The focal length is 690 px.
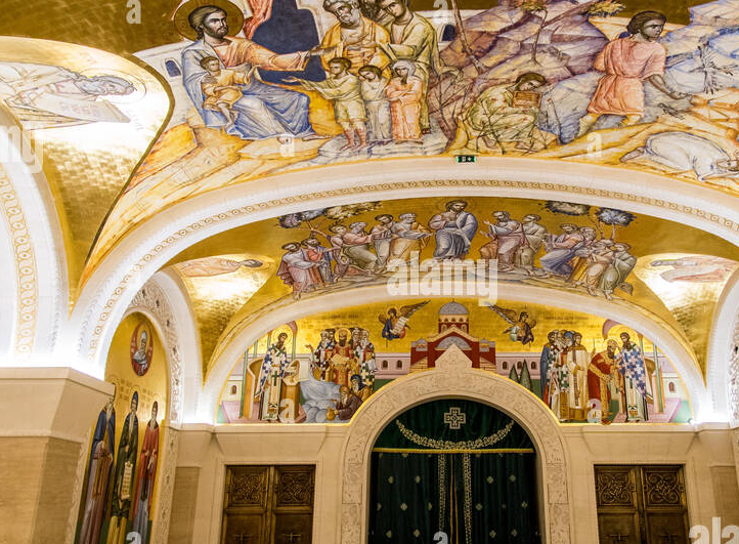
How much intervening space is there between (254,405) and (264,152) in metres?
4.95

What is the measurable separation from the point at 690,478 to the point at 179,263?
24.5ft

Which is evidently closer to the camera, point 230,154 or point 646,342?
point 230,154

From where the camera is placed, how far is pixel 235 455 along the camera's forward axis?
1008cm

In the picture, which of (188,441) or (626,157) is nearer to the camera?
(626,157)

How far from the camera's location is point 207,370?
10.2 m

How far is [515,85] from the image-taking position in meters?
5.52

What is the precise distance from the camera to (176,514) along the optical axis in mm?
9439

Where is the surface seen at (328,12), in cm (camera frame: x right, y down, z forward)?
(-25, -170, 480)

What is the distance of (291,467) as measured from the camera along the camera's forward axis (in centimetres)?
1000

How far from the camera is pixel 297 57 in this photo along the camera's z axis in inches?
206

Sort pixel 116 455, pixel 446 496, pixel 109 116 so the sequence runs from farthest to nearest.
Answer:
pixel 446 496
pixel 116 455
pixel 109 116

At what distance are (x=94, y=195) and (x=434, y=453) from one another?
19.3ft

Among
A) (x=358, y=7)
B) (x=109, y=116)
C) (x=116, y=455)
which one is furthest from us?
(x=116, y=455)

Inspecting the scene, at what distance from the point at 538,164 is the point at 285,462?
5788 millimetres

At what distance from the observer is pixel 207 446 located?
9.95 metres

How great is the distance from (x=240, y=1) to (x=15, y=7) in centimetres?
133

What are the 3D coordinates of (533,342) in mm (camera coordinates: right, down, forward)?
(2514, 1082, 10284)

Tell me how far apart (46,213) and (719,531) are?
29.5 ft

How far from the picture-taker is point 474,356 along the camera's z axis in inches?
406

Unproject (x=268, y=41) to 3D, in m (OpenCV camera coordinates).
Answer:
(-0.68, -1.59, 5.06)

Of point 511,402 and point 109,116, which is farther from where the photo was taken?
point 511,402

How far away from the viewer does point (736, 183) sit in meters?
6.28
